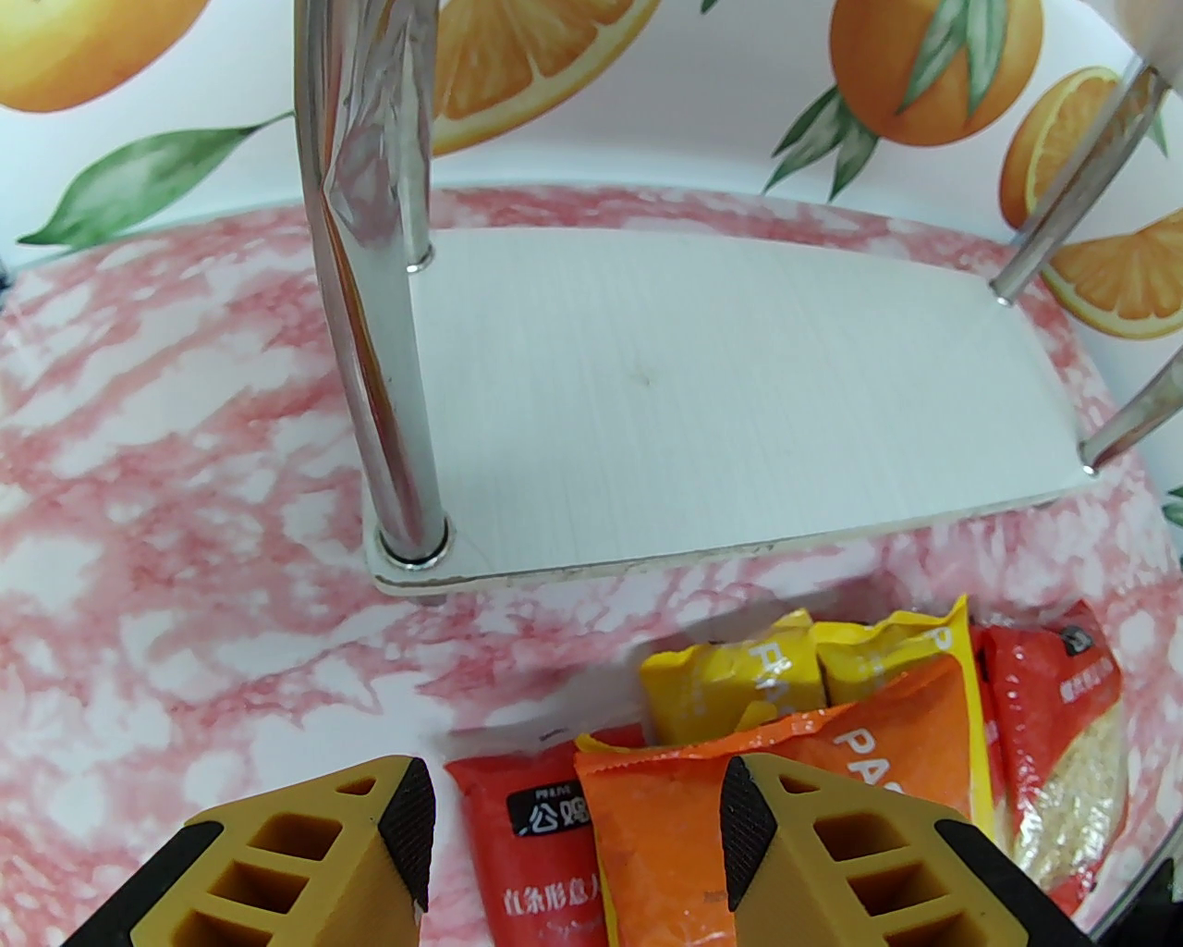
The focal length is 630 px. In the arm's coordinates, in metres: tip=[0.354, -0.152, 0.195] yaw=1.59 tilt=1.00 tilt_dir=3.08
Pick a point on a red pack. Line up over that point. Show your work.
Red pack: at (528, 820)
Going straight down, the gripper lands at: (494, 788)
Error right in the image ≈ 0.014 m
Error up in the image ≈ -0.013 m
Image right, in the arm's axes = (cos(yaw), sin(yaw)) = (cos(1.59), sin(1.59)) = (-0.019, 1.000)
Image up, in the arm's axes = (-sin(yaw), cos(yaw)) = (-1.000, -0.019)
Move = error right · image right + error up · image up = 0.014 · (-0.019, 1.000) + (-0.013) · (-1.000, -0.019) = (0.013, 0.014) m
Goal = tip + move = (0.354, -0.152) + (0.013, 0.014) = (0.367, -0.138) m
Length of the move = √(0.013² + 0.014²) = 0.019 m
Lined up to begin with (within 0.02 m)? 0.019 < 0.02, so yes
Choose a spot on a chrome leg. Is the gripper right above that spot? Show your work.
Chrome leg: at (363, 54)
Going straight down, the gripper lands at: (494, 788)
Error right in the image ≈ -0.034 m
Error up in the image ≈ 0.077 m
Image right, in the arm's axes = (cos(yaw), sin(yaw)) = (cos(1.59), sin(1.59)) = (-0.019, 1.000)
Image up, in the arm's axes = (-sin(yaw), cos(yaw)) = (-1.000, -0.019)
Move = error right · image right + error up · image up = -0.034 · (-0.019, 1.000) + 0.077 · (-1.000, -0.019) = (-0.076, -0.035) m
Goal = tip + move = (0.354, -0.152) + (-0.076, -0.035) = (0.278, -0.187) m
Length of the move = √((-0.076)² + (-0.035)²) = 0.084 m
Lined up (within 0.02 m)? 0.084 ≥ 0.02, so no
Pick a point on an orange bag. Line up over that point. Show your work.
Orange bag: at (651, 800)
Going straight down, the gripper lands at: (494, 788)
Error right in the image ≈ 0.053 m
Error up in the image ≈ -0.006 m
Image right, in the arm's axes = (cos(yaw), sin(yaw)) = (cos(1.59), sin(1.59)) = (-0.019, 1.000)
Image up, in the arm's axes = (-sin(yaw), cos(yaw)) = (-1.000, -0.019)
Move = error right · image right + error up · image up = 0.053 · (-0.019, 1.000) + (-0.006) · (-1.000, -0.019) = (0.005, 0.053) m
Goal = tip + move = (0.354, -0.152) + (0.005, 0.053) = (0.359, -0.099) m
Length of the move = √(0.005² + 0.053²) = 0.053 m
Lined up to begin with (within 0.02 m)? 0.053 ≥ 0.02, so no
